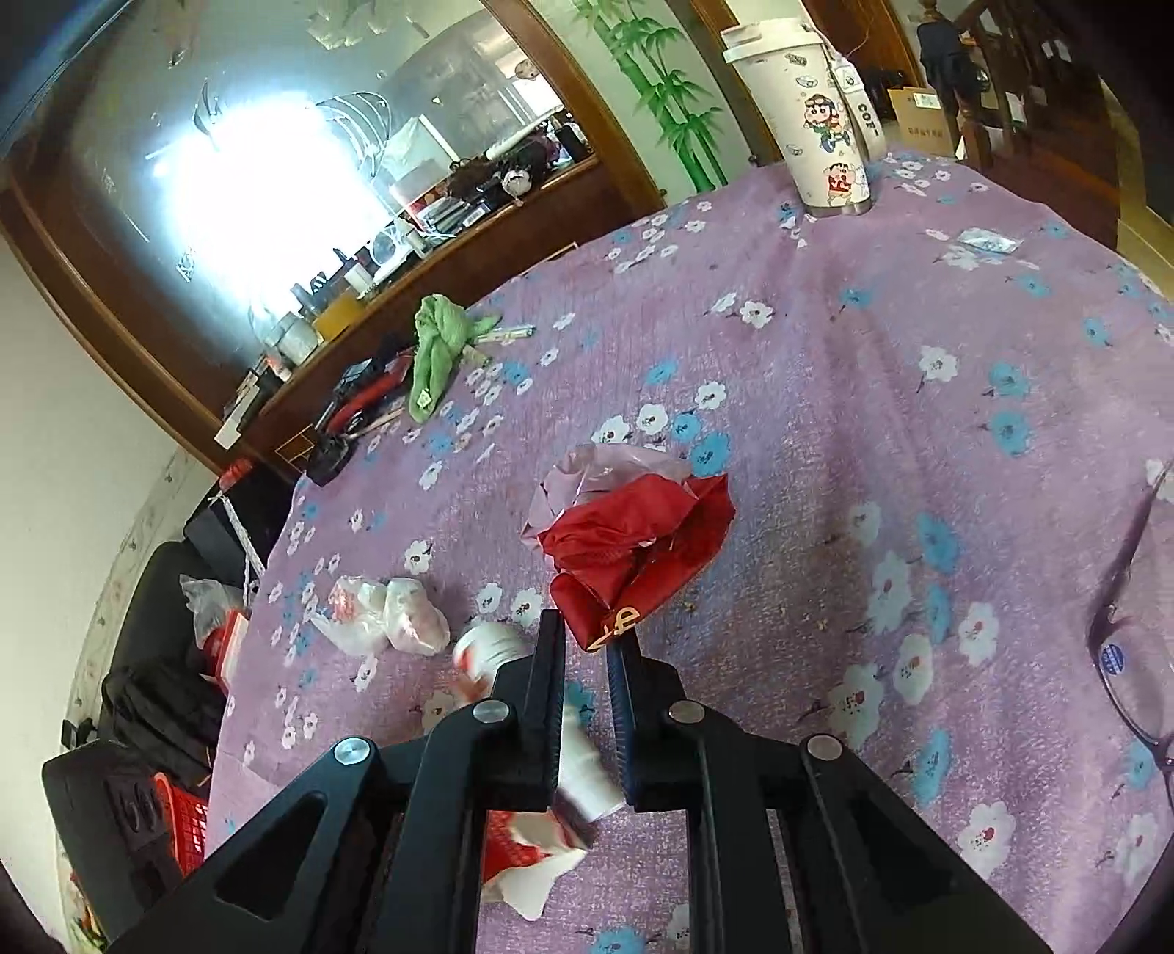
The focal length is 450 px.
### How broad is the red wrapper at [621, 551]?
0.030 m

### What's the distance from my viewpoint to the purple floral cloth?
0.145 m

